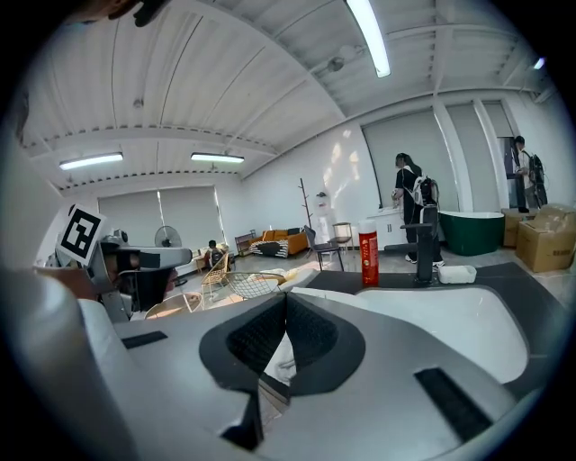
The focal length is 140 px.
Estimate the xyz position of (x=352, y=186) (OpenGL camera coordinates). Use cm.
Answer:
(135.3, 85.0, -259.9)

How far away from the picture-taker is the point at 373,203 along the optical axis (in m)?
2.387

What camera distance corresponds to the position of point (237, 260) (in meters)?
3.976

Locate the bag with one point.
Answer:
(277, 357)

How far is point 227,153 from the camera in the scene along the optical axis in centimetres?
309.7

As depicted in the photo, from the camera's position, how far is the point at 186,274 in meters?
3.168

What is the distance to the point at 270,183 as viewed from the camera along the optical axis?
13.064 ft

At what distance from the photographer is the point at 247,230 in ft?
15.952

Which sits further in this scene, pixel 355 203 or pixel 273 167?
pixel 273 167

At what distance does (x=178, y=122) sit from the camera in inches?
59.67

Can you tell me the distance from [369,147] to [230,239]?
4652 mm

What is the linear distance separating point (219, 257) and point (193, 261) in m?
1.403

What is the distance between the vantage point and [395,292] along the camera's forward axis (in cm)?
32.6

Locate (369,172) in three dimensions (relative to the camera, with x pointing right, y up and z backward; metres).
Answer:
(1.629, 1.096, -2.342)

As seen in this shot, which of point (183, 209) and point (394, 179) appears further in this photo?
point (183, 209)

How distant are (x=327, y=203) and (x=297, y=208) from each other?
850 millimetres

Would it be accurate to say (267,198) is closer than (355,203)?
No

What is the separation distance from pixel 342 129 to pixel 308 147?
0.911 m
